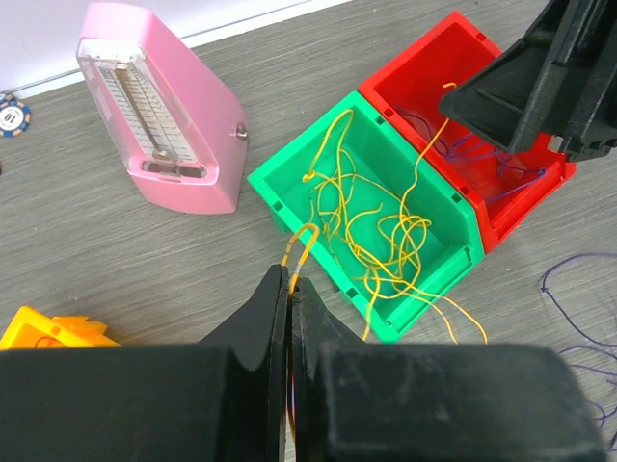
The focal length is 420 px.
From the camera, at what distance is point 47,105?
433 millimetres

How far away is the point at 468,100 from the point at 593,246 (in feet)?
0.764

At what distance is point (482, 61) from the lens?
37.3 cm

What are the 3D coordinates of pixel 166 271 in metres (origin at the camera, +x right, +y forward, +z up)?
(-0.137, 0.397, -0.039)

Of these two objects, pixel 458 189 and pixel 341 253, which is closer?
pixel 458 189

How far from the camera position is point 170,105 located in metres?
0.271

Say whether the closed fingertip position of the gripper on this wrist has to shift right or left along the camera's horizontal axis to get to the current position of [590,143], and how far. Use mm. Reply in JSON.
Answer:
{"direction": "right", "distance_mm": 163}

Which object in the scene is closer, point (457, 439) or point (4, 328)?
point (457, 439)

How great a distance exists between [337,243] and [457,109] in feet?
0.539

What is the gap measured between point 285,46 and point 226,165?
171mm

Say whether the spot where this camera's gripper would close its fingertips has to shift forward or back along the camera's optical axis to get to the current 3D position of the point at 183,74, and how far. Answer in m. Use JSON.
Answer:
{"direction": "forward", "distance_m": 0.125}

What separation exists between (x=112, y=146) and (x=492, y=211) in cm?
38.1

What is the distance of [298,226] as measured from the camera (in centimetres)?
32.7

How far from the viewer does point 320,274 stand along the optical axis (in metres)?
0.397

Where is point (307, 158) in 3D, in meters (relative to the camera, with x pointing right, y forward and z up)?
(-0.002, 0.356, 0.062)

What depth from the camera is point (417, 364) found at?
1.33 inches

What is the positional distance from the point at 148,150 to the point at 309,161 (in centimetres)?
13.2

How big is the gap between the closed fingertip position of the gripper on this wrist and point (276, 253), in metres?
0.254

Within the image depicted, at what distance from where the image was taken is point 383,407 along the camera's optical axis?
31 mm

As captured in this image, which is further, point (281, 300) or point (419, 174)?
point (419, 174)

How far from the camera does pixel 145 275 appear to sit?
1.301 feet

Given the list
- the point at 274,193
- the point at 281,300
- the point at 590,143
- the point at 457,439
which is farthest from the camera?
the point at 274,193

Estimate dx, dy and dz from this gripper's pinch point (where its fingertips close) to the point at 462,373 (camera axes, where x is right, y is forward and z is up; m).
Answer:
(0.019, -0.116, 0.007)

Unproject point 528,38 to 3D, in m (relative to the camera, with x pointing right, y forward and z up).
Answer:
(0.121, 0.231, 0.106)

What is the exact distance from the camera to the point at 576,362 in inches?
15.04

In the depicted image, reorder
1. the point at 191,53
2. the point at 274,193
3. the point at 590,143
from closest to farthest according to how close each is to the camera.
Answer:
the point at 590,143, the point at 191,53, the point at 274,193

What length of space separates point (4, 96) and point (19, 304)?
0.228 meters
